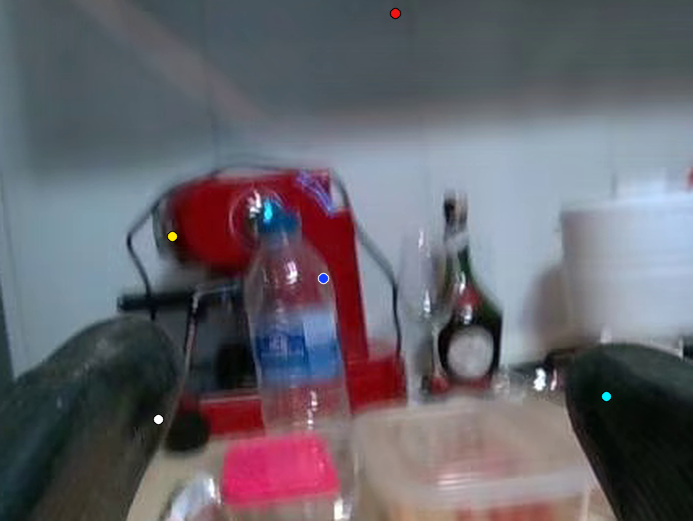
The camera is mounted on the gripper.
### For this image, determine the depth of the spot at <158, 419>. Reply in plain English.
That's 0.091 meters.

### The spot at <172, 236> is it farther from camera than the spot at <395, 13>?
no

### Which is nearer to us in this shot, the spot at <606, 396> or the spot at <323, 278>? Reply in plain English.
The spot at <606, 396> is in front.

